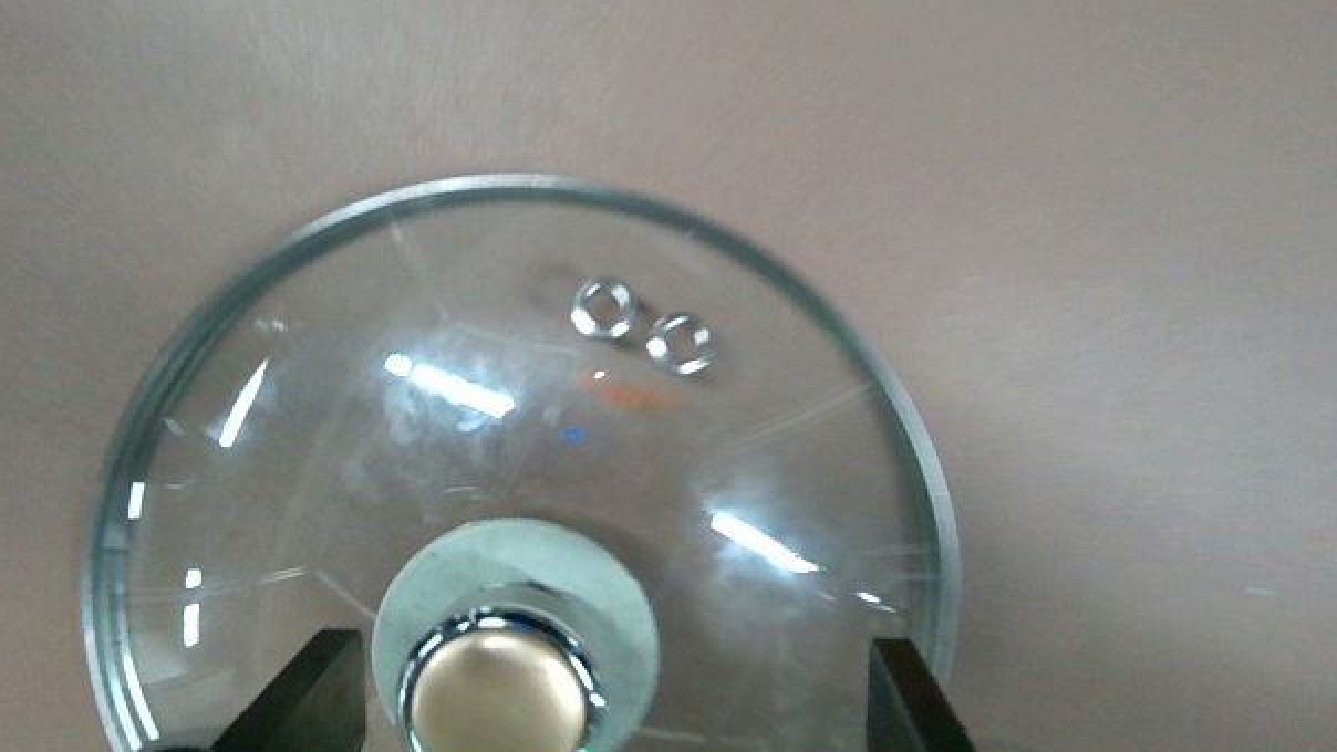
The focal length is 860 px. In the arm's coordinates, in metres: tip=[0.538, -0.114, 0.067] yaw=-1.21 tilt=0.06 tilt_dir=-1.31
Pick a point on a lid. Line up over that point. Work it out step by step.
Lid: at (521, 538)
Where the gripper would land: (618, 591)
Gap right in the image ≈ -0.023 m
Gap up in the image ≈ 0.014 m
Image right, in the arm's axes = (cos(yaw), sin(yaw)) = (cos(-1.21), sin(-1.21)) = (0.353, -0.936)
Image up, in the arm's axes = (-sin(yaw), cos(yaw)) = (0.936, 0.353)
Move = gap right × image right + gap up × image up = -0.023 × (0.353, -0.936) + 0.014 × (0.936, 0.353) = (0.005, 0.026) m
New position = tip + move = (0.538, -0.114) + (0.005, 0.026) = (0.543, -0.088) m
Distance to move = √(0.005² + 0.026²) = 0.026 m
Lined up before the move (within 0.02 m)? 0.026 ≥ 0.02, so no
